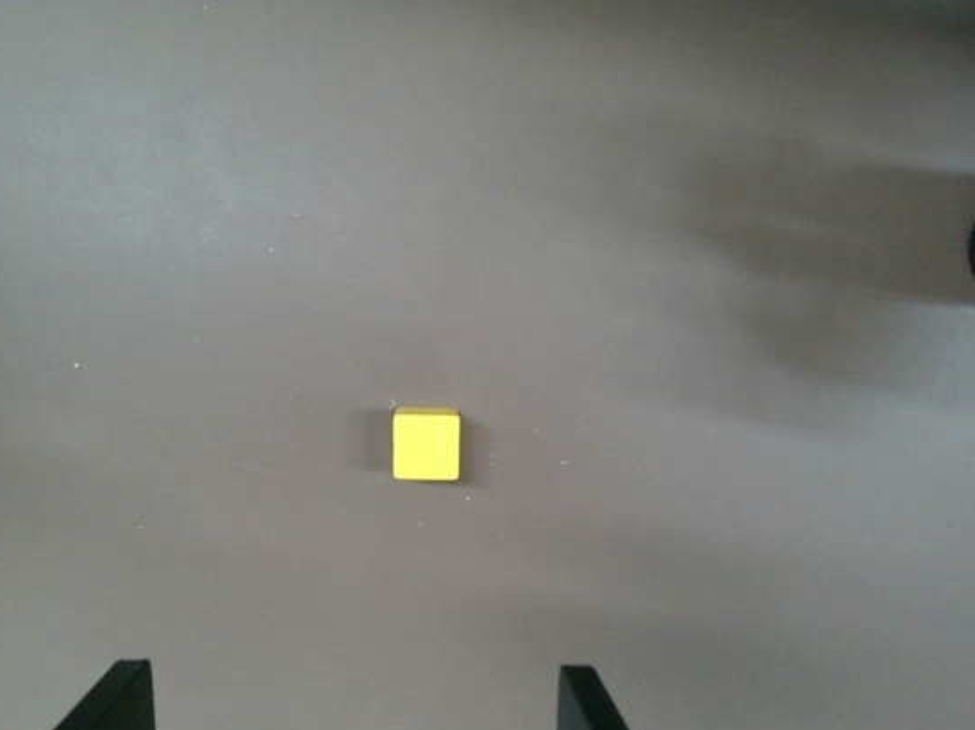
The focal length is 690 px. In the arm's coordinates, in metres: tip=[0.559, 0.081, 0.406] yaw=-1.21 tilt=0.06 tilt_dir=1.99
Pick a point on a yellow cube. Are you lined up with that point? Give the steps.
Yellow cube: pixel (425, 432)
Where the gripper would land: (419, 453)
Gap right in the picture ≈ 0.005 m
Gap up in the picture ≈ 0.015 m
Picture right, in the arm's axes = (cos(yaw), sin(yaw)) = (cos(-1.21), sin(-1.21)) = (0.353, -0.936)
Picture up, in the arm's axes = (-sin(yaw), cos(yaw)) = (0.936, 0.353)
Move = gap right · picture right + gap up · picture up = 0.005 · (0.353, -0.936) + 0.015 · (0.936, 0.353) = (0.016, 0.001) m
Target = tip + move = (0.559, 0.081) + (0.016, 0.001) = (0.575, 0.082) m
Length of the move = √(0.016² + 0.001²) = 0.016 m
Lined up (within 0.02 m)? 0.016 < 0.02, so yes
